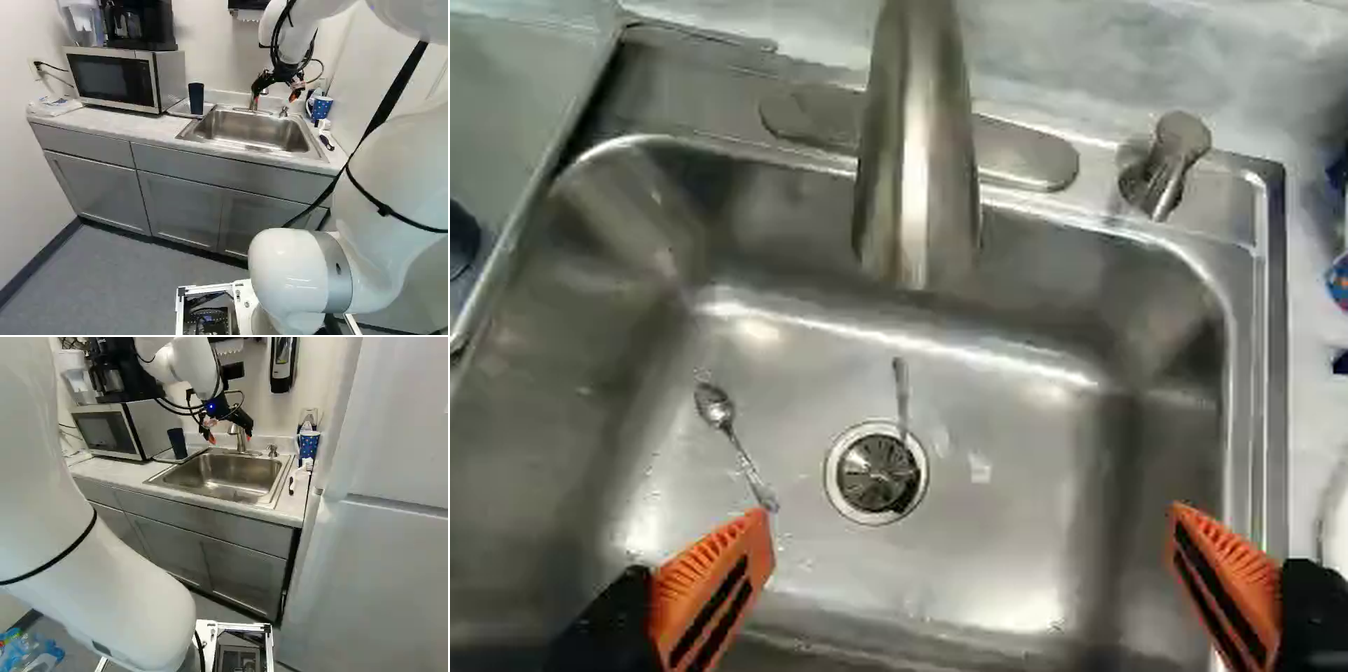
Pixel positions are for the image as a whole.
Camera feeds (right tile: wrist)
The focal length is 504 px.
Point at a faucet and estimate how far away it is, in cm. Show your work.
Position in the image: (915, 128)
Opposite edges: (867, 84), (967, 84)
Apparent size = 967 - 867 = 100 px
Physical size: about 3.7 cm
Distance from the camera = focal length * physical size / apparent size = 504 * 3.7 / 100 = 18.6 cm
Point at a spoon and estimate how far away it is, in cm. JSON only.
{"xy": [728, 440], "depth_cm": 54.6}
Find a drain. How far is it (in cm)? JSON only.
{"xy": [880, 475], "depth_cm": 55.1}
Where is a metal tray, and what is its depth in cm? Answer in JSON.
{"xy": [476, 36], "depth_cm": 40.7}
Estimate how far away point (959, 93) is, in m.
0.180
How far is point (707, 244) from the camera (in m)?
0.511
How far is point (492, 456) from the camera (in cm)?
37.7
